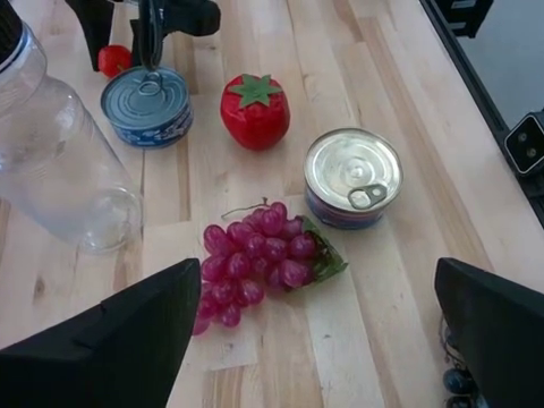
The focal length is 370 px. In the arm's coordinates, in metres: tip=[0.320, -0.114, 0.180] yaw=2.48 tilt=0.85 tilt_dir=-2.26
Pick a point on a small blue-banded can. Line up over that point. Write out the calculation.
Small blue-banded can: pixel (144, 98)
Going straight down, the gripper lands at: (294, 355)
Gap right in the image ~ -0.146 m
Gap up in the image ~ 0.230 m
Image right, in the arm's axes = (cos(yaw), sin(yaw)) = (cos(2.48), sin(2.48)) = (-0.789, 0.614)
Image up, in the arm's axes = (-sin(yaw), cos(yaw)) = (-0.614, -0.789)
Move = gap right * image right + gap up * image up = -0.146 * (-0.789, 0.614) + 0.230 * (-0.614, -0.789) = (-0.026, -0.271) m
Target = tip + move = (0.320, -0.114) + (-0.026, -0.271) = (0.294, -0.385) m
Length of the move = sqrt((-0.026)**2 + (-0.271)**2) = 0.272 m
Lined up already (within 0.02 m)? 0.272 >= 0.02, so no
